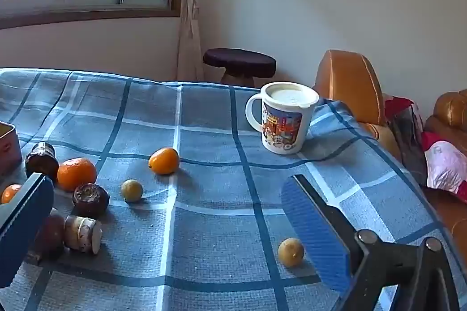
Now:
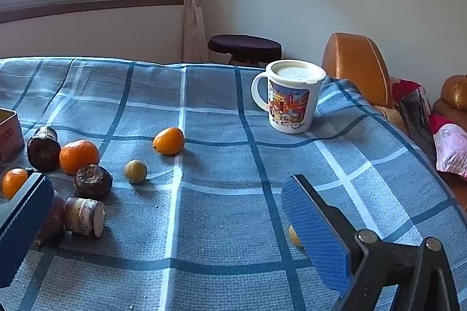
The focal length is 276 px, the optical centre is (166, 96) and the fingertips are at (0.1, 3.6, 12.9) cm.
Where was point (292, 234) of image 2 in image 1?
[281, 254]
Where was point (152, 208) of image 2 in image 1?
[147, 227]
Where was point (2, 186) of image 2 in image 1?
[1, 199]
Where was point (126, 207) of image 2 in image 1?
[122, 225]
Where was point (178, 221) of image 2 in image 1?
[172, 240]
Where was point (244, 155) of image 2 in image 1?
[237, 176]
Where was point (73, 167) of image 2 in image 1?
[71, 184]
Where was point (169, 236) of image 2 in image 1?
[164, 254]
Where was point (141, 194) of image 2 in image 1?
[137, 213]
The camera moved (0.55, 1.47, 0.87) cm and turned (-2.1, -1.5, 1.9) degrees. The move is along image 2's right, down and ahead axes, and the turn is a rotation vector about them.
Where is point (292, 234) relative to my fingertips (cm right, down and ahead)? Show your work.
Match in image 1: (281, 254)
Lens distortion: too large to triangulate
Estimated depth: about 21.1 cm
Right of the camera: about 11.5 cm
Down from the camera: about 12.8 cm
Offset = (right, down, depth) - fingertips = (11.5, 12.8, 21.1) - (0.1, 3.6, 12.9) = (11.4, 9.2, 8.2) cm
Would closing now pinch that exact spot? no
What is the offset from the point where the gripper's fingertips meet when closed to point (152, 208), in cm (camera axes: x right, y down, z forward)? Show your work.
Match in image 1: (147, 227)
Lens distortion: too large to triangulate
Estimated depth: about 25.9 cm
Right of the camera: about -1.5 cm
Down from the camera: about 11.3 cm
Offset = (right, down, depth) - fingertips = (-1.5, 11.3, 25.9) - (0.1, 3.6, 12.9) = (-1.6, 7.7, 13.0) cm
Would closing now pinch that exact spot? no
